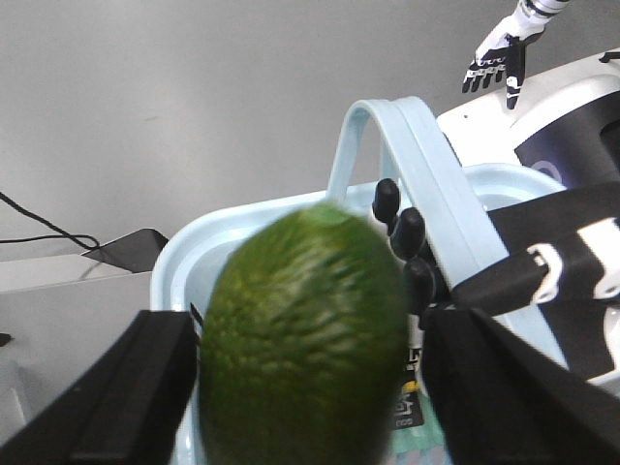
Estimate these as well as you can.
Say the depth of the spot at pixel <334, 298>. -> roughly 10.2 cm
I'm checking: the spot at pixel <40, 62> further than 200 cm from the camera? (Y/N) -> N
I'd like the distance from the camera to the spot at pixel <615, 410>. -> roughly 7.0 cm
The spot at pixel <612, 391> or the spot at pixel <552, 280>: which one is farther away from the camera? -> the spot at pixel <612, 391>
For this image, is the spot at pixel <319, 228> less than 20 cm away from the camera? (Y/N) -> Y
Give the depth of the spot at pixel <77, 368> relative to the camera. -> roughly 41.6 cm
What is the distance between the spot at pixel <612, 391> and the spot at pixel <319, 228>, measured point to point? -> roughly 27.0 cm
